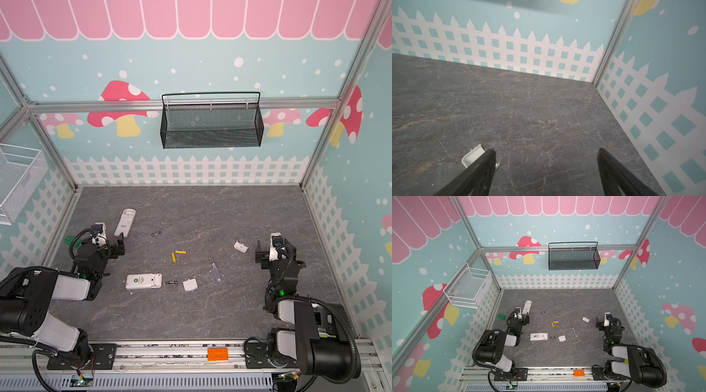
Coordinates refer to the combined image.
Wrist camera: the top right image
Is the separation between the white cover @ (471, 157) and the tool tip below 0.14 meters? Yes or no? No.
